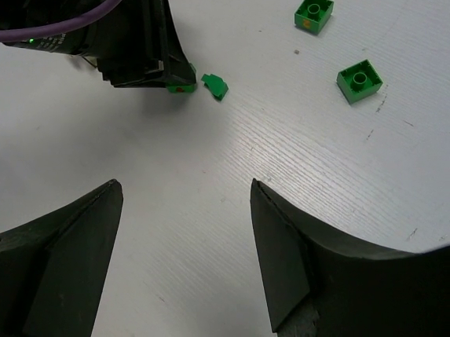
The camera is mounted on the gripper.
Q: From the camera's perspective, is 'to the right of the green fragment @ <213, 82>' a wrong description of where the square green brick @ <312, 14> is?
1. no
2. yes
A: 1
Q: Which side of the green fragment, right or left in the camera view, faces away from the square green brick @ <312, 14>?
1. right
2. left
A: 2
